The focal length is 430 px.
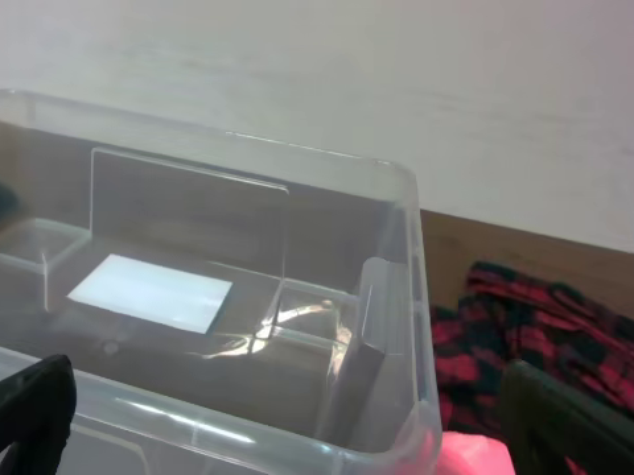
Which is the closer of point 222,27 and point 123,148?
point 123,148

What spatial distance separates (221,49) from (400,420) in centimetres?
52.9

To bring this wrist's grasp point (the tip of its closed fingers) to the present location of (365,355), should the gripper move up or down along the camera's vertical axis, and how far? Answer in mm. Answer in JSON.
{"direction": "down", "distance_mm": 25}

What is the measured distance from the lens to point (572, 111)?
53.1cm

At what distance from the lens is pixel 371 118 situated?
22.39 inches

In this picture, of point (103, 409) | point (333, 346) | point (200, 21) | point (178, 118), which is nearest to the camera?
point (103, 409)

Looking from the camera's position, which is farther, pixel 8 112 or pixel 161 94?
pixel 161 94

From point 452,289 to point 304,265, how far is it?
0.562 ft

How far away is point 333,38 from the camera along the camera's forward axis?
0.532m

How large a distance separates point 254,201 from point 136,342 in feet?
0.483

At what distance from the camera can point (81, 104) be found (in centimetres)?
36.2

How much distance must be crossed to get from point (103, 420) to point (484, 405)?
9.71 inches

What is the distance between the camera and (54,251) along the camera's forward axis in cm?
37.7

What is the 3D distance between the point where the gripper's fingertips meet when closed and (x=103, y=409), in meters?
0.074

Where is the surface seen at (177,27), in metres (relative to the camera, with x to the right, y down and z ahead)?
(-0.184, -0.278, 0.550)

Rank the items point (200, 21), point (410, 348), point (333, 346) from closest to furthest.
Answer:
point (410, 348) < point (333, 346) < point (200, 21)

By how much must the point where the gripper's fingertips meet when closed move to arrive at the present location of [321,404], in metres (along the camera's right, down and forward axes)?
(0.010, 0.078, 0.195)

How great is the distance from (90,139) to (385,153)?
0.368m

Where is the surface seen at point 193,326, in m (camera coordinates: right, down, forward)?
(-0.096, 0.069, 0.325)

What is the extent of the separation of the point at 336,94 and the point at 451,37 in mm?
149

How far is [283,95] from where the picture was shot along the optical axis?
0.571m

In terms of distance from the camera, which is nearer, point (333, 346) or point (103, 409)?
point (103, 409)

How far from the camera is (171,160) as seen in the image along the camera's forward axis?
0.366 metres

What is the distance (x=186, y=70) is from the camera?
57.3 centimetres

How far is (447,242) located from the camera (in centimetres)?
54.8

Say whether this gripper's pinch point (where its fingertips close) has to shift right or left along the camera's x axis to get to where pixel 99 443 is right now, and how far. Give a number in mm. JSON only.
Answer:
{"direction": "left", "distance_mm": 68}

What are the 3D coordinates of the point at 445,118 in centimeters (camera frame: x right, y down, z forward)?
(16.2, -15.2, 55.5)
